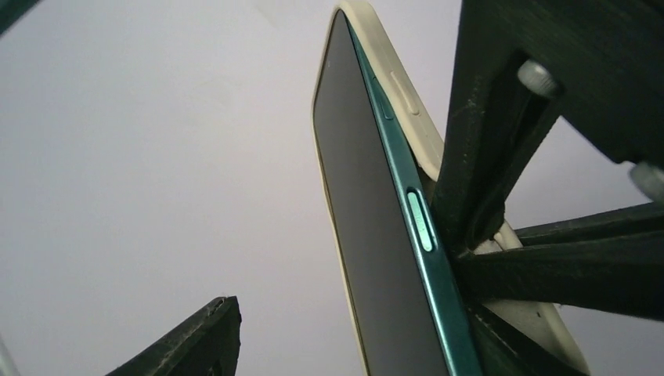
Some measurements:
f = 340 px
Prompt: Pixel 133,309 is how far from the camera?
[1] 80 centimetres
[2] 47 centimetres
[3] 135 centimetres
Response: 2

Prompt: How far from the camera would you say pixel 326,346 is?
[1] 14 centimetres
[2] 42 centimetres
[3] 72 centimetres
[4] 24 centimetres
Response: 2

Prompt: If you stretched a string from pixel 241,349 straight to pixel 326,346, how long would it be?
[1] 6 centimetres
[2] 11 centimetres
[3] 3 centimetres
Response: 2

